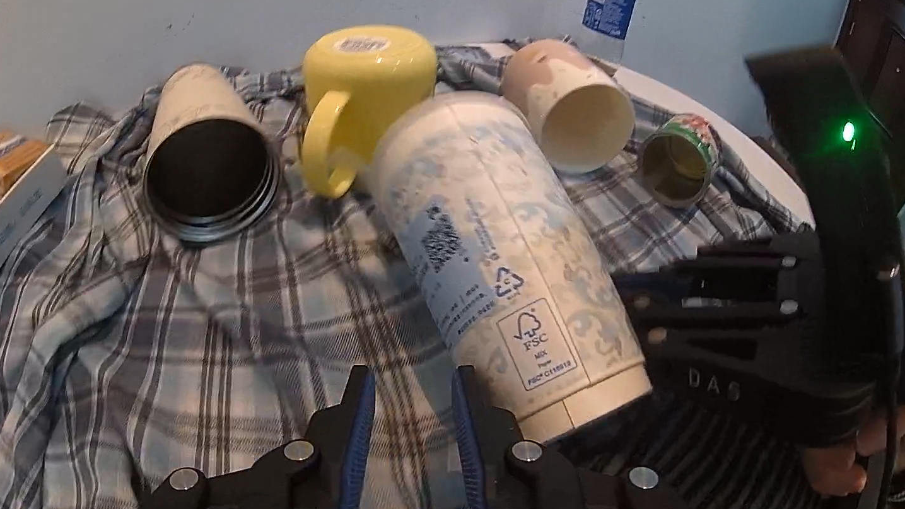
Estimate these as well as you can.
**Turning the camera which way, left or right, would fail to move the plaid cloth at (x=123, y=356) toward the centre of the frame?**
right

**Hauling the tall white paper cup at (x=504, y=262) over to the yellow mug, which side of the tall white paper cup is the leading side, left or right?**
left

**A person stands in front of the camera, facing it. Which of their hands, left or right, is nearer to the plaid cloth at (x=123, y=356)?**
right

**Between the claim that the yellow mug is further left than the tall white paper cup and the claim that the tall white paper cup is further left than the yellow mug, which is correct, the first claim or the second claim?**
the first claim

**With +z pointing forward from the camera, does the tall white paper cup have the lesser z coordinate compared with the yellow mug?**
yes

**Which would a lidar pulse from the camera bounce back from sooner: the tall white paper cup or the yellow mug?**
the tall white paper cup

